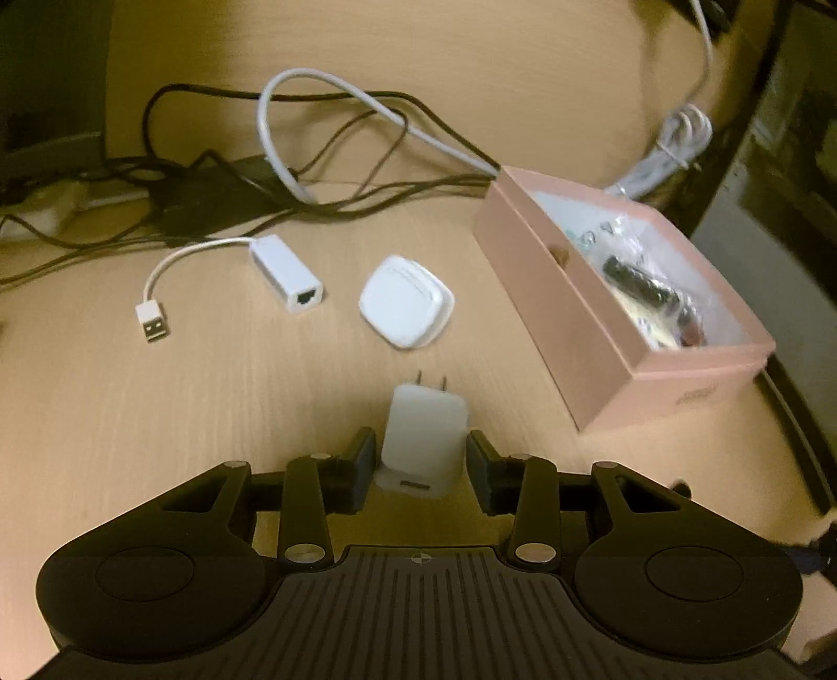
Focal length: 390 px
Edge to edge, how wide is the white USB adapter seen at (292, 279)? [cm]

2.2 centimeters

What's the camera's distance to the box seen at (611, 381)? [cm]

18.0 centimeters

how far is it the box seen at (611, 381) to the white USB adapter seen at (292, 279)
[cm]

18.0 centimeters

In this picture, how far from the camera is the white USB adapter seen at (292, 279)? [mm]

211 millimeters

